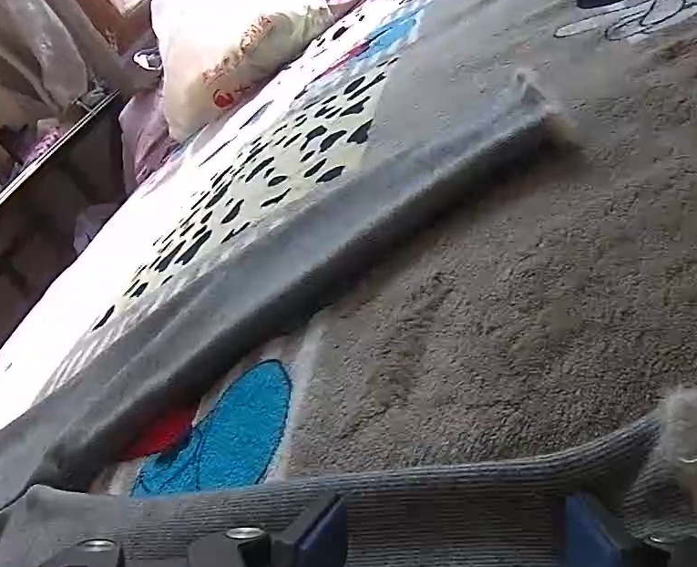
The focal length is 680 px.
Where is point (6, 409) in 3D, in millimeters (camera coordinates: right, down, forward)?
(-341, 114, 602)

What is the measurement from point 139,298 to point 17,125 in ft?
6.304

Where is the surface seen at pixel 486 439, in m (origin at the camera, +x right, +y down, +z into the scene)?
(0.036, 0.041, 0.171)

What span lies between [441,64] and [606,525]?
436mm

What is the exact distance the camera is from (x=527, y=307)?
202 millimetres

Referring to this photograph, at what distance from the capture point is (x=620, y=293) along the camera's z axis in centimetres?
17.9

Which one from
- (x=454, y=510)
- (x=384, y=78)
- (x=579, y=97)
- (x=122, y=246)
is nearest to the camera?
(x=454, y=510)

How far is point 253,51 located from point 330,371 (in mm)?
996

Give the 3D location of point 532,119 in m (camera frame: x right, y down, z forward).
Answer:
(0.076, -0.070, 0.274)

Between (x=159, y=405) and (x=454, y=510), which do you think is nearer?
(x=454, y=510)

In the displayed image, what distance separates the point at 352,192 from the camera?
0.339 m

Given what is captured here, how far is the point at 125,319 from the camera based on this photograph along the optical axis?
0.509 m

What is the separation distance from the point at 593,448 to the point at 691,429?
23 mm

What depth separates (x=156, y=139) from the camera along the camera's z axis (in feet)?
4.586

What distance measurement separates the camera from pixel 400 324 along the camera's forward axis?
244mm

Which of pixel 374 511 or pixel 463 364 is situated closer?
pixel 374 511

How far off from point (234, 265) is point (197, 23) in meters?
1.020

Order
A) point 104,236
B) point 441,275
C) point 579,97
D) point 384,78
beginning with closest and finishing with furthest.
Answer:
point 441,275 < point 579,97 < point 384,78 < point 104,236

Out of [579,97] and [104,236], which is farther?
[104,236]

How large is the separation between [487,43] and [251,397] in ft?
1.049

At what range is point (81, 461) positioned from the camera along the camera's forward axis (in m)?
0.317

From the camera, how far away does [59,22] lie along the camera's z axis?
1796mm

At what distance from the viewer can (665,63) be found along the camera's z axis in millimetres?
271
